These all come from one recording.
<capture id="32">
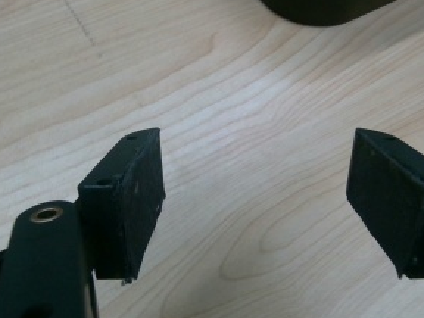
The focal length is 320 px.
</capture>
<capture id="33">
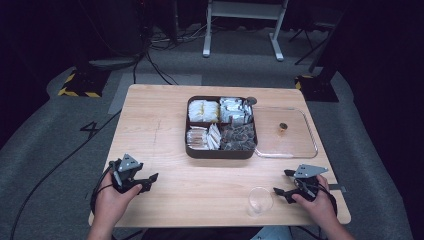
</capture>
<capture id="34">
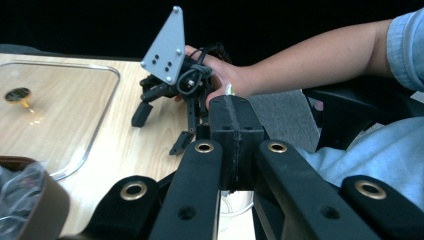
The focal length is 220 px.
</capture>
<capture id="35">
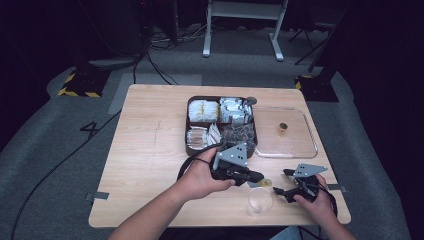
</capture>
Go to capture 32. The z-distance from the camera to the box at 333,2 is 0.197 m.
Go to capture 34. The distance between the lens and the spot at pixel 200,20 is 0.488 m.
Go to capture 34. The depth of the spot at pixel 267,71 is 0.349 m.
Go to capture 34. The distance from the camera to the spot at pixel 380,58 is 0.353 m.
